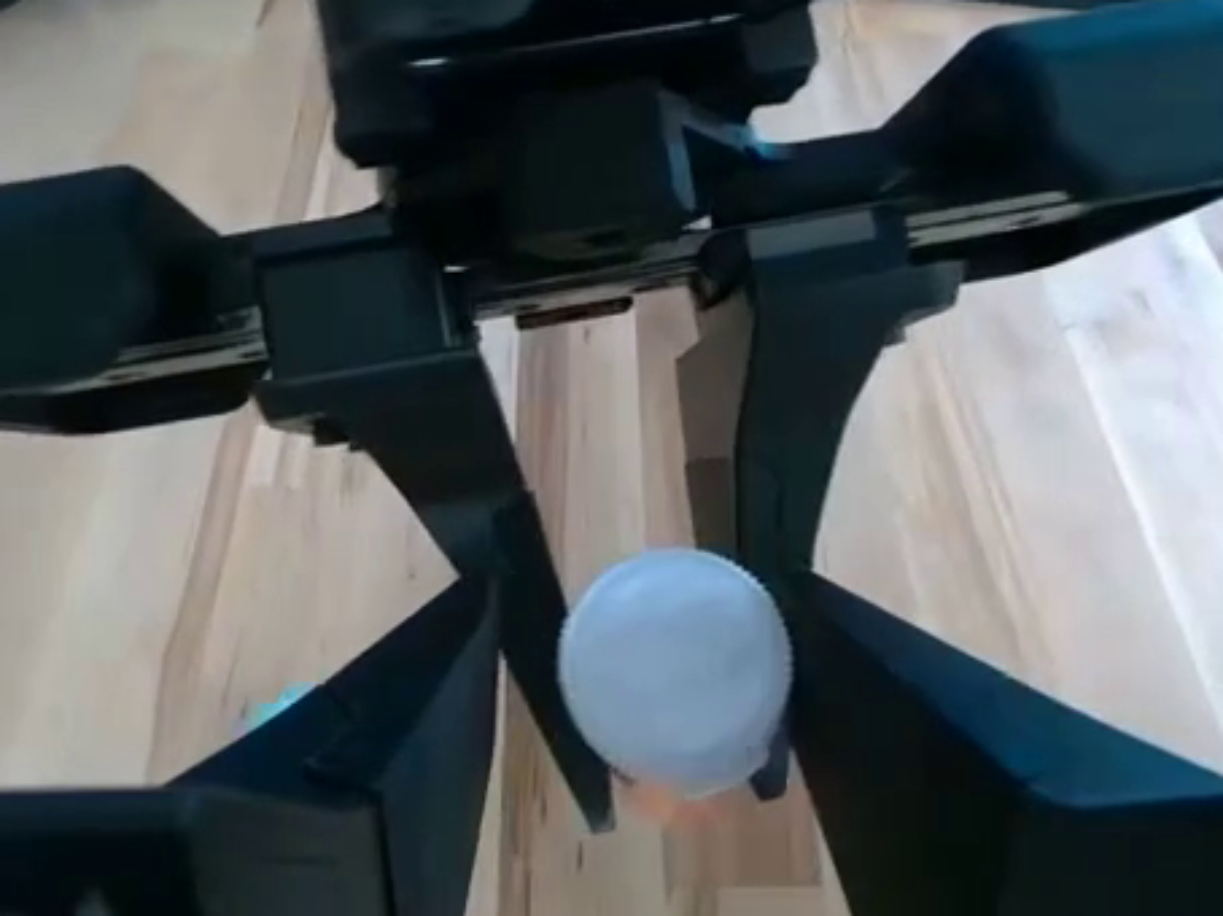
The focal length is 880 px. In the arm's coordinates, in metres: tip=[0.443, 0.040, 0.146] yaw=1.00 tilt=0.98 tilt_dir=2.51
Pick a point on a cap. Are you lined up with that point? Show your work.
Cap: at (672, 664)
Going straight down, the gripper lands at: (651, 604)
Gap right in the picture ≈ 0.001 m
Gap up in the picture ≈ -0.010 m
Picture right, in the arm's axes = (cos(yaw), sin(yaw)) = (cos(1.00), sin(1.00)) = (0.540, 0.841)
Picture up, in the arm's axes = (-sin(yaw), cos(yaw)) = (-0.841, 0.540)
Move = gap right · picture right + gap up · picture up = 0.001 · (0.540, 0.841) + (-0.010) · (-0.841, 0.540) = (0.009, -0.005) m
Goal = tip + move = (0.443, 0.040) + (0.009, -0.005) = (0.452, 0.035) m
Distance to move = √(0.009² + (-0.005)²) = 0.010 m
Lined up (within 0.02 m)? 0.010 < 0.02, so yes
